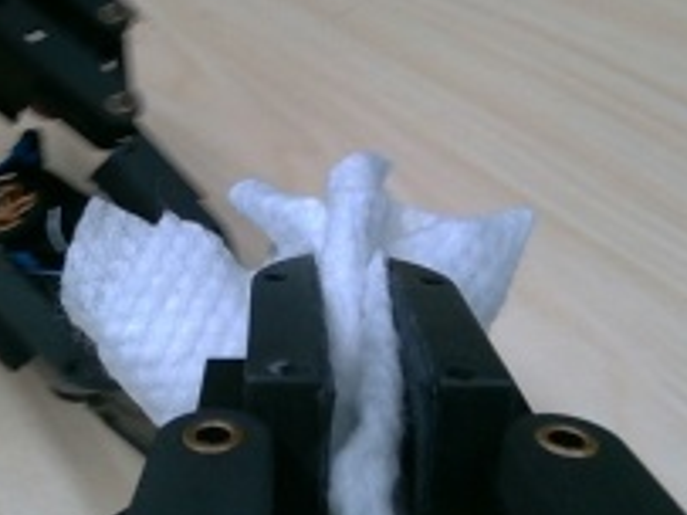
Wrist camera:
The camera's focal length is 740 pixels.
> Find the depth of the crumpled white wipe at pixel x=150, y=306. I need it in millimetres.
About 126 mm.
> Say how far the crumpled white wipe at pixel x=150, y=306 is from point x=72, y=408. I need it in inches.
About 3.7 in.
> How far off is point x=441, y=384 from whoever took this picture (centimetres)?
About 7.3 cm.
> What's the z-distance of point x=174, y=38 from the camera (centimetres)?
About 33.7 cm.
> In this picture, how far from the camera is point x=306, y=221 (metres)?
About 0.126 m.
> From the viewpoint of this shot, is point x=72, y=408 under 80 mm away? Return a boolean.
False
